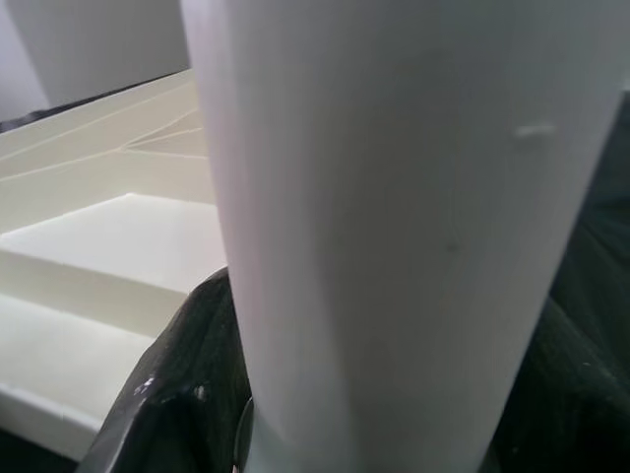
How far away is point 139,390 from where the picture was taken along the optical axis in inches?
2.21

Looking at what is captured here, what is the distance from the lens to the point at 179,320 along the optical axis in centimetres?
6.5

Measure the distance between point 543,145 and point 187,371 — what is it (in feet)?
0.18

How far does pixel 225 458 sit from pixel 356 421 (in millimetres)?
22

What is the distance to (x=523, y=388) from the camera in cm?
5.9

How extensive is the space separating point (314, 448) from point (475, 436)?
2.4 centimetres

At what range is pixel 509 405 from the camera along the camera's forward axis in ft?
0.20

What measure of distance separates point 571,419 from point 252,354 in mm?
46

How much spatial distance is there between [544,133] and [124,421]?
67 millimetres

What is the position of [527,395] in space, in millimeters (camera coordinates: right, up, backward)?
(32, -24, -59)

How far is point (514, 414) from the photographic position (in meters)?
0.06

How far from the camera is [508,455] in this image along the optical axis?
0.197 feet

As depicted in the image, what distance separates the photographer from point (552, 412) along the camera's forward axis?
5.7 centimetres

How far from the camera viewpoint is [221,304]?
67 mm

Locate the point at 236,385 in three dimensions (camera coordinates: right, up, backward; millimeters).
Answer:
(-13, -25, -64)

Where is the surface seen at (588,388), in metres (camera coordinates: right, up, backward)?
(0.038, -0.022, -0.055)

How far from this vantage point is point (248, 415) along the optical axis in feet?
0.22
